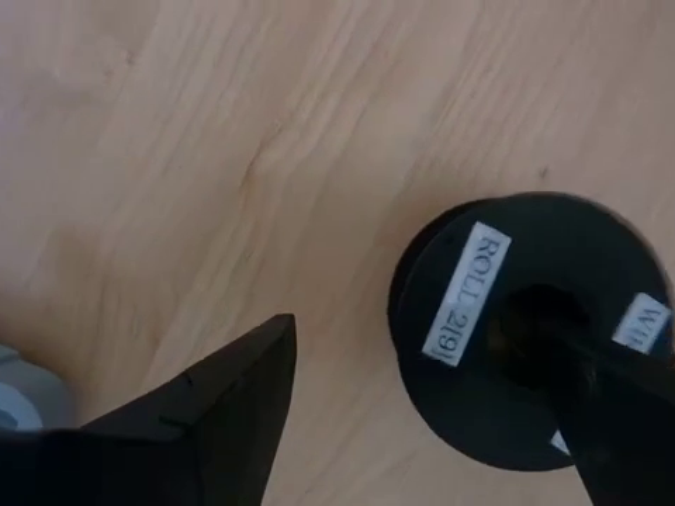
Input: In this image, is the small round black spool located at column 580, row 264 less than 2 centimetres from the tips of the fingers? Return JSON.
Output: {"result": false}
